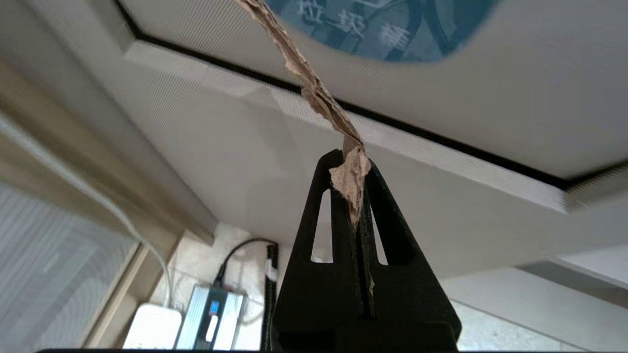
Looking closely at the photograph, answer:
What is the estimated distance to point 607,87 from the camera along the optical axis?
12.6 centimetres

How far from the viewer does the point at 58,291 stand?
18.69 inches

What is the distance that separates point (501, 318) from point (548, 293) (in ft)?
0.347

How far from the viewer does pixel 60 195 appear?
1.295ft

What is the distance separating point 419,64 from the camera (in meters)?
0.148

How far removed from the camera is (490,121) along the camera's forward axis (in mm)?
170

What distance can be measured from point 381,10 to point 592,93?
0.294 feet

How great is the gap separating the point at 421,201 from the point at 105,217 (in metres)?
0.451

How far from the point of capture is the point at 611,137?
150mm

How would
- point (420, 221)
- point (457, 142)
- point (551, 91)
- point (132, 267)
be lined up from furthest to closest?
1. point (132, 267)
2. point (420, 221)
3. point (457, 142)
4. point (551, 91)

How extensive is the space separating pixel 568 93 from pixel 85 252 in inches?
23.09

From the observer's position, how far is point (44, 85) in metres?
0.238

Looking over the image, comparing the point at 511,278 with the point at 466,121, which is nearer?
the point at 466,121

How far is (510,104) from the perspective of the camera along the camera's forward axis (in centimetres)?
15.3

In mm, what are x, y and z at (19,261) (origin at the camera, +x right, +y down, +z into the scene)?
(-342, 99, 390)

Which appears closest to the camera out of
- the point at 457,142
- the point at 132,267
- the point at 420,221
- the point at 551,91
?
the point at 551,91

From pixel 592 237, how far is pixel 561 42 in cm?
16.7

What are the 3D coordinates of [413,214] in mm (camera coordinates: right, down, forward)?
(86, 32, 290)

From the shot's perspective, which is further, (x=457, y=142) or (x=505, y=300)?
(x=505, y=300)

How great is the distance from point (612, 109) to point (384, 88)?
0.312 ft

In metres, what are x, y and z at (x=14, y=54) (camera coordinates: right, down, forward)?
(-0.189, -0.077, 0.212)

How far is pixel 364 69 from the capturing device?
0.164m

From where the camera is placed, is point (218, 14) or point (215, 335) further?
point (215, 335)
